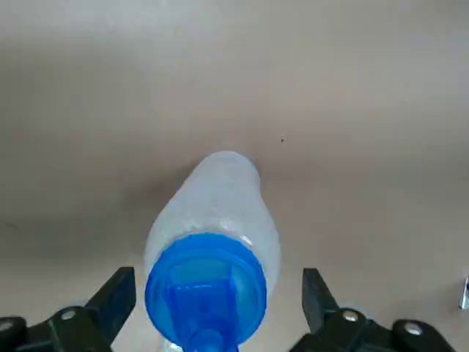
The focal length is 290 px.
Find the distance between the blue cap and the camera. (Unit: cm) Approx. 12.4 cm
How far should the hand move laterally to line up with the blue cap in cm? Left: 0.4 cm
